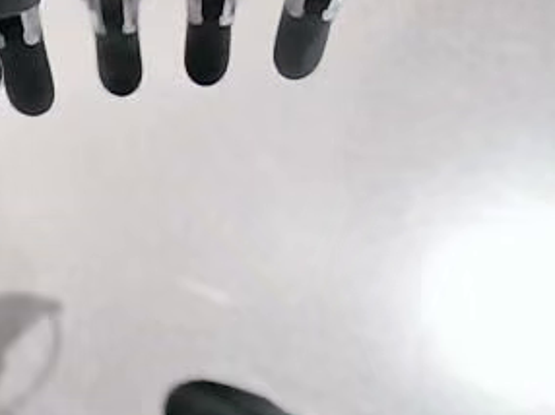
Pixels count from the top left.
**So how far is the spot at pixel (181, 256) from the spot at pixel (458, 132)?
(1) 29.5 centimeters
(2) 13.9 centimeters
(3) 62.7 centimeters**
1

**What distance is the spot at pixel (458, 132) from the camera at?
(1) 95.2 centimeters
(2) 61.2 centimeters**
2

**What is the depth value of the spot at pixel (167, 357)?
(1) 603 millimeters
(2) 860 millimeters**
1

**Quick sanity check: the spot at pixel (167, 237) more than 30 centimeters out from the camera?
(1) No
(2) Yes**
2

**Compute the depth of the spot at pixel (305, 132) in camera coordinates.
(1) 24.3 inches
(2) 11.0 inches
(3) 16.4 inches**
1

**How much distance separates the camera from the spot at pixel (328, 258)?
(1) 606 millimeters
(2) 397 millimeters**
1

